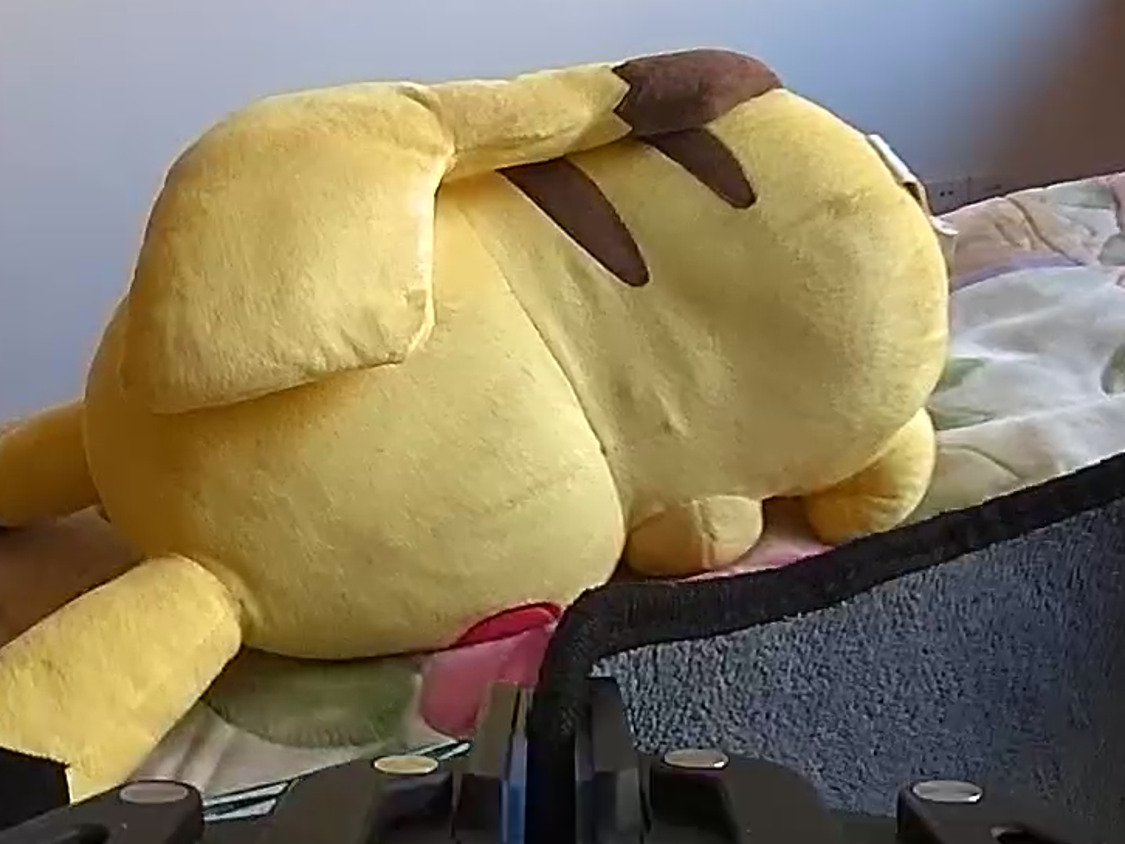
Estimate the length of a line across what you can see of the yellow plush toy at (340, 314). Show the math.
Actual size ≈ 21.8 cm
Opposite edges: (268, 101), (450, 641)
Size in pixels = sqrt((450 - 268)^2 + (641 - 101)^2) = 570 px
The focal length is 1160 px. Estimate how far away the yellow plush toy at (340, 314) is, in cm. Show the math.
Distance = focal length * actual size / size in pixels = 1160 * 21.8 / 570 = 44.4 cm
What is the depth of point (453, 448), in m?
0.420
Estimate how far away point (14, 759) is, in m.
0.330
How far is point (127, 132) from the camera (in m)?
1.301
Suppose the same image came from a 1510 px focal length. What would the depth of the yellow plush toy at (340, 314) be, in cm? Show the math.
Distance = focal length * actual size / size in pixels = 1510 * 21.8 / 570 = 57.8 cm
